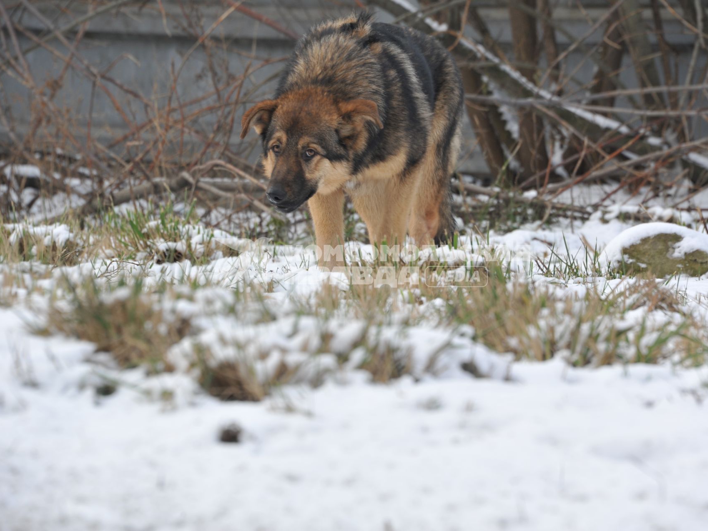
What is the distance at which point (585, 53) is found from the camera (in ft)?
52.6

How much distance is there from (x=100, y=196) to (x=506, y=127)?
578 cm

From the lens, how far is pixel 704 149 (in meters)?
14.3

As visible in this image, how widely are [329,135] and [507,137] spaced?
8804 mm

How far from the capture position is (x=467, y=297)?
601cm

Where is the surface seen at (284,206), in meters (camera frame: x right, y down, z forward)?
(-0.41, -0.35, 8.47)

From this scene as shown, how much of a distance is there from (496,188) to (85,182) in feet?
15.4

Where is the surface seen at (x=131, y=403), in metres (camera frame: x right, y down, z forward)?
(-0.67, 0.41, 4.30)

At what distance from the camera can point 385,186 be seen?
32.7 feet

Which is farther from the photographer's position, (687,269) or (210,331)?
(687,269)

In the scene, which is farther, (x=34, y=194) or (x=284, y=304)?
(x=34, y=194)

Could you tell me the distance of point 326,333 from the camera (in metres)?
4.71

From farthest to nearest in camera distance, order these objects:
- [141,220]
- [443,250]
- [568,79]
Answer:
[568,79], [141,220], [443,250]

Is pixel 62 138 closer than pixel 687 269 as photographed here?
No

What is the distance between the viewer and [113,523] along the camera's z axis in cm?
351

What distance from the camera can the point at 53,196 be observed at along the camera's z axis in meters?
15.7

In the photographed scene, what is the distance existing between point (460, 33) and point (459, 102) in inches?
47.8

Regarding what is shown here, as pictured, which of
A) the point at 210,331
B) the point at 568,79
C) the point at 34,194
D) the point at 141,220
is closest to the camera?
the point at 210,331

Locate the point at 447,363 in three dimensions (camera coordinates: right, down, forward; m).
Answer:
(0.31, 0.33, 4.78)

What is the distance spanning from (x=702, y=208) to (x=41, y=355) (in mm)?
11000

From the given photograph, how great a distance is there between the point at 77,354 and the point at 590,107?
9.43m

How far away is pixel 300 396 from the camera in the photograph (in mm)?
4338

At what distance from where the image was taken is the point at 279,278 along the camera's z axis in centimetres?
788
